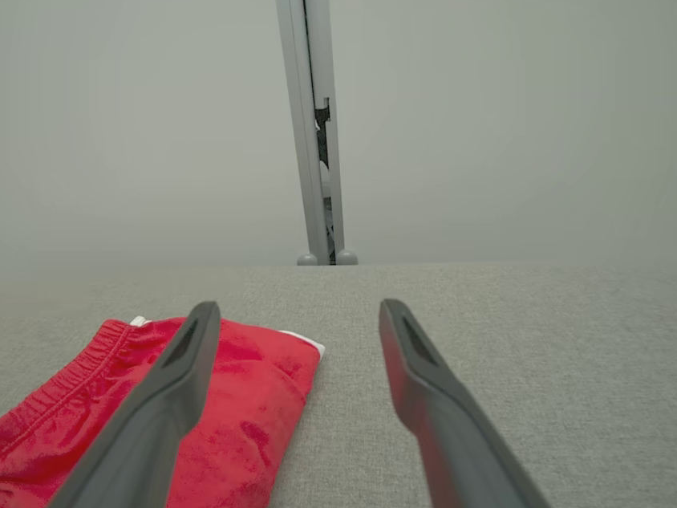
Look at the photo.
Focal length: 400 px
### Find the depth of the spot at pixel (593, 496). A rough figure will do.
By my estimate, the spot at pixel (593, 496) is 8 inches from the camera.

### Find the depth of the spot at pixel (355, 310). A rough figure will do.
By my estimate, the spot at pixel (355, 310) is 14 inches from the camera.

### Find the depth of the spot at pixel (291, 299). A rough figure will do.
By my estimate, the spot at pixel (291, 299) is 14 inches from the camera.

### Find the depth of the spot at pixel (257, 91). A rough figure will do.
By my estimate, the spot at pixel (257, 91) is 24 inches from the camera.

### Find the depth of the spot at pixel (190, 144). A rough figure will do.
By my estimate, the spot at pixel (190, 144) is 25 inches from the camera.

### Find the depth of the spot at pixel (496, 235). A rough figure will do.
By my estimate, the spot at pixel (496, 235) is 28 inches from the camera.

